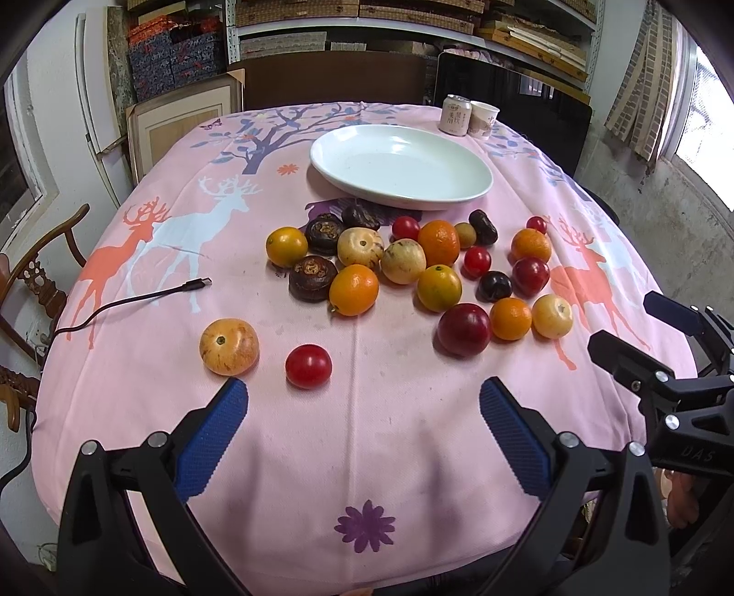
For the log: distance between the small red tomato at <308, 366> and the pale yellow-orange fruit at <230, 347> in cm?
5.6 cm
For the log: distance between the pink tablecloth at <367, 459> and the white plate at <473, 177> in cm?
38.0 cm
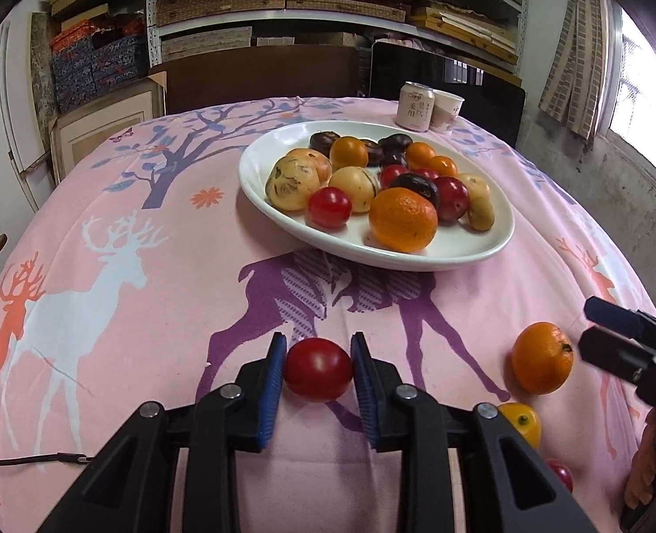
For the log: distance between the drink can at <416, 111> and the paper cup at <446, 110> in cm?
7.0 cm
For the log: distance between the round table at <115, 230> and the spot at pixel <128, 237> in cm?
2.4 cm
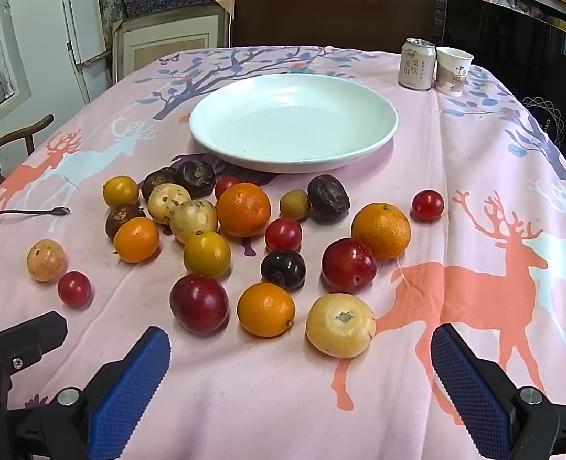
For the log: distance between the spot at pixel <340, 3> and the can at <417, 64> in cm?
81.7 cm
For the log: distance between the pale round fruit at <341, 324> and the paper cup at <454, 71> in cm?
52.2 cm
